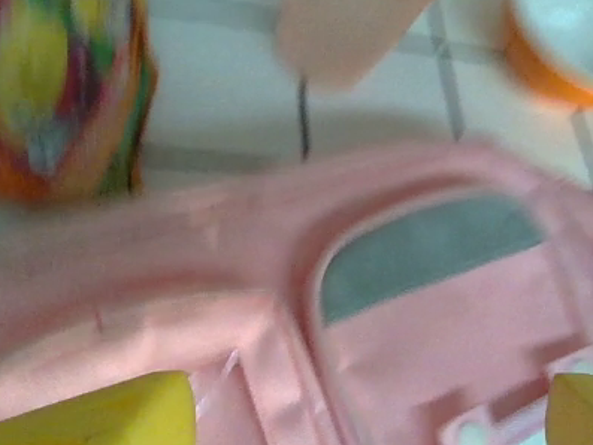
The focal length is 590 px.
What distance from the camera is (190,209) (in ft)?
0.73

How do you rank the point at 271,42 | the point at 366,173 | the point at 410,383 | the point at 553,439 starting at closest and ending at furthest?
1. the point at 553,439
2. the point at 410,383
3. the point at 366,173
4. the point at 271,42

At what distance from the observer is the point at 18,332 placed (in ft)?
0.64

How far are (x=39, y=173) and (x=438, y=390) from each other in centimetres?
18.1

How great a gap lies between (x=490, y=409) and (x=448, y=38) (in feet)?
0.85

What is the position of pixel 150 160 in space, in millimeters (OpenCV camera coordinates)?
(-70, -30, 294)

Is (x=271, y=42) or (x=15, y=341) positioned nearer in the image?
(x=15, y=341)

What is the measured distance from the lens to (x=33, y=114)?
0.26m

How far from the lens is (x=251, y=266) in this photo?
0.22m

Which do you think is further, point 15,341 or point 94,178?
point 94,178

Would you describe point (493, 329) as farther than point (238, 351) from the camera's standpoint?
Yes

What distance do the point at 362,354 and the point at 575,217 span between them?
14.2cm

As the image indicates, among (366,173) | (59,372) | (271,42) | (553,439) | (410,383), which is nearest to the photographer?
(553,439)

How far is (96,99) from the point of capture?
0.28m

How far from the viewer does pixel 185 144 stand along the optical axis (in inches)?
11.89

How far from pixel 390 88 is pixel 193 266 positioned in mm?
194

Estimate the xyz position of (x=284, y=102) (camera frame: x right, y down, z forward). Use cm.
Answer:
(-0.6, -6.7, 32.9)

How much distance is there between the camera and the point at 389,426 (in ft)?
0.70

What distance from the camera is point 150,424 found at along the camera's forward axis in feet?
0.26

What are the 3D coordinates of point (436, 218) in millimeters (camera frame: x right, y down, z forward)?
(59, -2, 244)

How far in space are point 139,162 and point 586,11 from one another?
31.9 centimetres

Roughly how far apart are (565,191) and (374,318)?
5.33 inches

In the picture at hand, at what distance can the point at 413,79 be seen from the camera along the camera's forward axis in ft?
1.19
